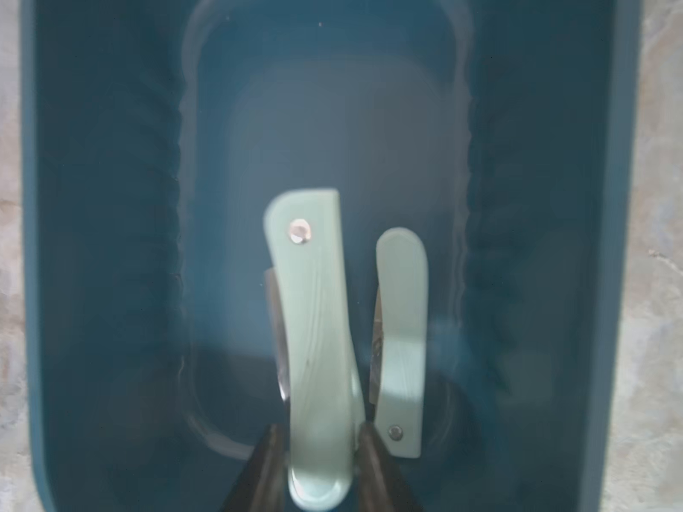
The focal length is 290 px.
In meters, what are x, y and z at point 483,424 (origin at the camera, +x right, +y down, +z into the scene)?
(0.055, 0.062, 0.115)

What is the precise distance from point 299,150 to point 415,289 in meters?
0.084

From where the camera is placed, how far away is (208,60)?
14.5 centimetres

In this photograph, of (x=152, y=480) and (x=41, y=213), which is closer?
(x=41, y=213)

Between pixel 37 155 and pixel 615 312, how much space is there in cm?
16.6

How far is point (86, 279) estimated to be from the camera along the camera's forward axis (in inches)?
3.89

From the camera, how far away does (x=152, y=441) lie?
0.122 meters

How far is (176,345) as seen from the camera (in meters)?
0.139

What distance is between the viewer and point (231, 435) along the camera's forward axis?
14.4 centimetres

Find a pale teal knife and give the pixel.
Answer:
(310, 310)

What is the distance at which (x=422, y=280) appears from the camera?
0.422 ft

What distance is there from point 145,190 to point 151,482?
11.9cm

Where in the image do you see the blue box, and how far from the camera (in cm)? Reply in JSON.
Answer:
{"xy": [99, 222], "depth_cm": 10.4}

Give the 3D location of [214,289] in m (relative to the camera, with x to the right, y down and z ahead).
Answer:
(-0.066, 0.016, 0.143)

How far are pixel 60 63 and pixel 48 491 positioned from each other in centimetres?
13.2

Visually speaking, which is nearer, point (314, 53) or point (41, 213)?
point (41, 213)

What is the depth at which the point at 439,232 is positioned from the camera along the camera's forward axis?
0.451 feet

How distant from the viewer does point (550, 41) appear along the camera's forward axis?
0.096 meters
